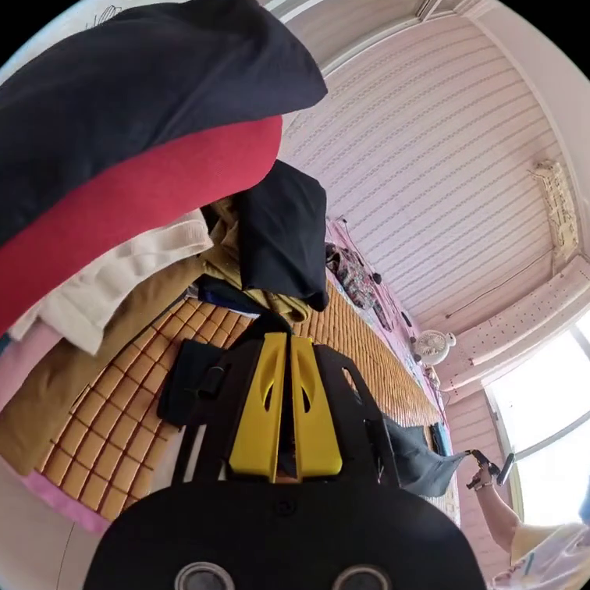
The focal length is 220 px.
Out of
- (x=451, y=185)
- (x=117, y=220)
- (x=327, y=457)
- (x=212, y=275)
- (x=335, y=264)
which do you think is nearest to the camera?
(x=327, y=457)

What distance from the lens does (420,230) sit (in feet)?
6.24

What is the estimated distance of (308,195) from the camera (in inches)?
19.33

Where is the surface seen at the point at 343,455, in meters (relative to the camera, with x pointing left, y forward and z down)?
(-0.016, 0.056, 0.050)

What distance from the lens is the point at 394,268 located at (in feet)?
7.07

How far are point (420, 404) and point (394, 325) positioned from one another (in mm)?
573

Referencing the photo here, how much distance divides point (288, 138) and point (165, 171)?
2.05 m

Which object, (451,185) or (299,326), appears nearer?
(299,326)

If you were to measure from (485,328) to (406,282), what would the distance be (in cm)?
120.6

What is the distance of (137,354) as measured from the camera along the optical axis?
9.95 inches

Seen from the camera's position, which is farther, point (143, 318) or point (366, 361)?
point (366, 361)

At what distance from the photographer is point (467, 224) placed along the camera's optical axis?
68.24 inches

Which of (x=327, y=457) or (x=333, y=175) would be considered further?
(x=333, y=175)

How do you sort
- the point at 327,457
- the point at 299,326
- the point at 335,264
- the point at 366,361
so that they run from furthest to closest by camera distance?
the point at 335,264, the point at 366,361, the point at 299,326, the point at 327,457

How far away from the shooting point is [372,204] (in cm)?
188.8

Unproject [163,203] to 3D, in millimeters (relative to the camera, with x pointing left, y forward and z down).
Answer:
(86, 127, -64)

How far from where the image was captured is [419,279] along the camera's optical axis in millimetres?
2154

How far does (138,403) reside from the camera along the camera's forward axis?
8.47 inches

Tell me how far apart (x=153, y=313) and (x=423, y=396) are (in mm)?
1467

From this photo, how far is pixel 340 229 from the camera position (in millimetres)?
1876

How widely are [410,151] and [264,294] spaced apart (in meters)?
2.00

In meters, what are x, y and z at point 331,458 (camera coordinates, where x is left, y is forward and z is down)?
(-0.012, 0.055, 0.050)

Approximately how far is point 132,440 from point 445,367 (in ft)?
9.17
